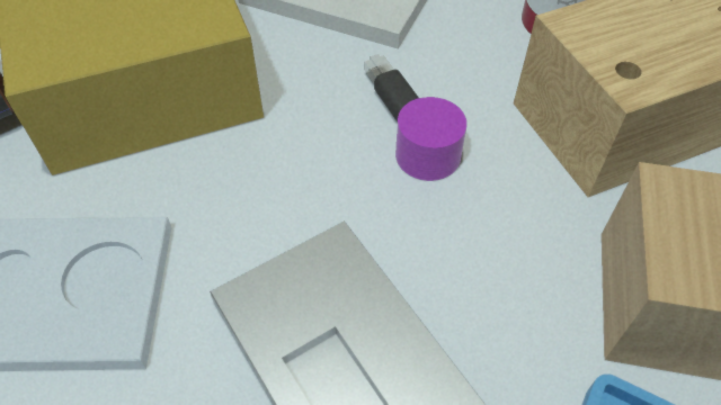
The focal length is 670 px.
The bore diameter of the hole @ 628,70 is 0.011 m.
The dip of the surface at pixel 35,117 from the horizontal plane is 90 degrees.
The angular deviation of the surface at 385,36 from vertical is 1 degree.
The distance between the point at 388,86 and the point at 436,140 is 0.054 m.
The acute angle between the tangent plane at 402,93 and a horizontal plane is 0 degrees.
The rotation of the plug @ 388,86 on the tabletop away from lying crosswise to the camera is 64 degrees.
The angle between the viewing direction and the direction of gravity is 36 degrees.
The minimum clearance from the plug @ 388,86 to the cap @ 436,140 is 0.004 m.
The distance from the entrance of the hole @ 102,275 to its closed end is 0.004 m.
